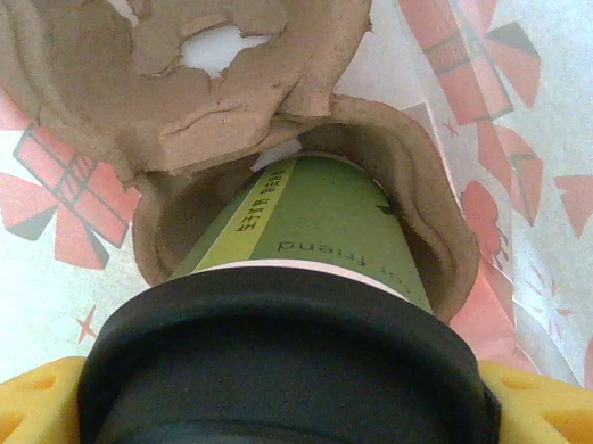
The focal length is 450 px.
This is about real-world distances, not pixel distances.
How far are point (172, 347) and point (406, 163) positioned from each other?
4.17 inches

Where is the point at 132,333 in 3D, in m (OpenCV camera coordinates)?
(-0.026, 0.018, 0.069)

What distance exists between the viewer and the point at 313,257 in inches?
3.51

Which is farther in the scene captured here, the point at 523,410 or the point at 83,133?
the point at 83,133

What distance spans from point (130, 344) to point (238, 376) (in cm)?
2.0

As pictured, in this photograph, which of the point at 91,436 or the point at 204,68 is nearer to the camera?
the point at 91,436

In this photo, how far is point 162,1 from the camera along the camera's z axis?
15.4 cm

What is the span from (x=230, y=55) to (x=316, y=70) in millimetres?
42

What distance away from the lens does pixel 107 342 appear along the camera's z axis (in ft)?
0.231

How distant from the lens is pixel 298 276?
0.070 metres

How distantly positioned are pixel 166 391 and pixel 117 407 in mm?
11

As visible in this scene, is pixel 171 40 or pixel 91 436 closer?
pixel 91 436

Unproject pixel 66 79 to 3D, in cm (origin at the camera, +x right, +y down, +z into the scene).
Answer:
(-8.0, -4.9, 15.0)

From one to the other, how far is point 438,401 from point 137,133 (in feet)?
0.412

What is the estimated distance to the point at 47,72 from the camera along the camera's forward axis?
0.145 metres

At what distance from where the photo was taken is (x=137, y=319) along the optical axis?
7.0cm

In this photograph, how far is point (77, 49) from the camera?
0.151 metres

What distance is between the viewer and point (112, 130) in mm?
153

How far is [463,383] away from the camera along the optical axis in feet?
0.232

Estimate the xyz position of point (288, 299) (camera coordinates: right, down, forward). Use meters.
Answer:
(-0.001, 0.011, 0.066)

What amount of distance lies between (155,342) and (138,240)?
101 millimetres
